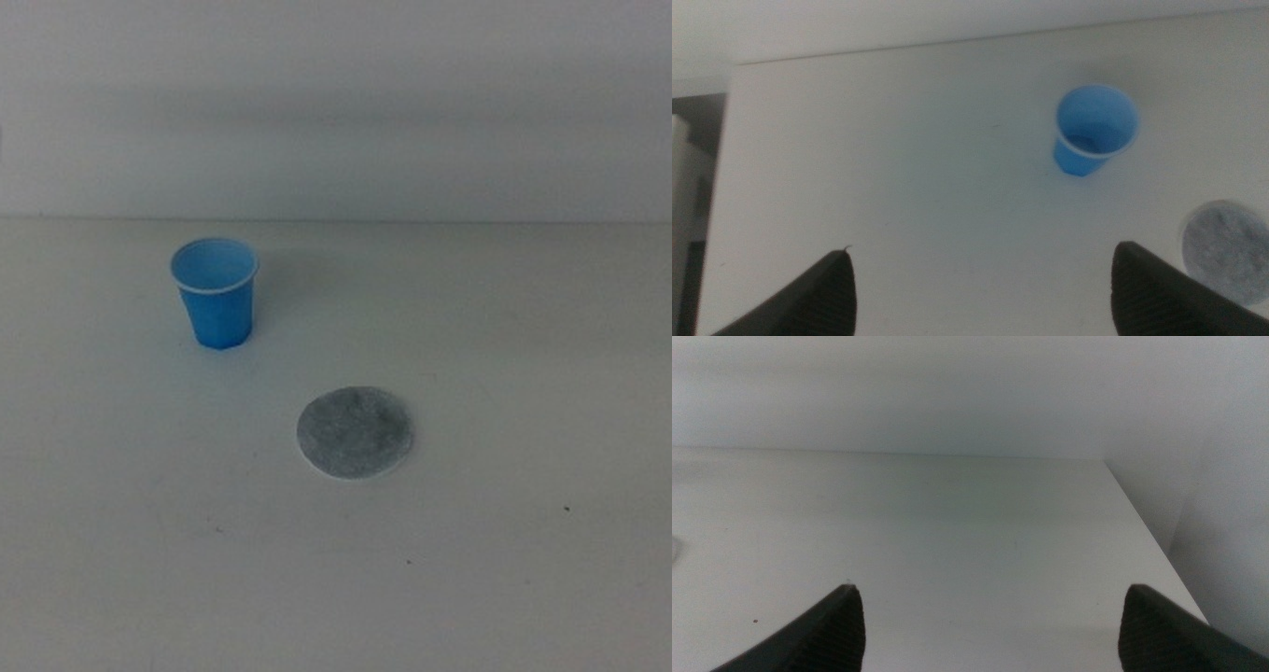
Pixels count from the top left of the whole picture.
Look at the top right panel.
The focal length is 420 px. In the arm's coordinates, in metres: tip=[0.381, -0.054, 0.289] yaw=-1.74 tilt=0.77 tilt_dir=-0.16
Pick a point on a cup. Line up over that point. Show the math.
Cup: pixel (1095, 129)
Spot straight below the gripper: (987, 319)
Gap right in the picture ≈ 0.117 m
Gap up in the picture ≈ 0.171 m
Picture right, in the arm's axes = (cos(yaw), sin(yaw)) = (cos(-1.74), sin(-1.74)) = (-0.168, -0.986)
Picture up, in the arm's axes = (-sin(yaw), cos(yaw)) = (0.986, -0.168)
Move = gap right · picture right + gap up · picture up = 0.117 · (-0.168, -0.986) + 0.171 · (0.986, -0.168) = (0.149, -0.144) m
New position = tip + move = (0.381, -0.054) + (0.149, -0.144) = (0.530, -0.198) m
Length of the move = √(0.149² + (-0.144)²) = 0.207 m
Already lined up (within 0.02 m)? 0.207 ≥ 0.02, so no
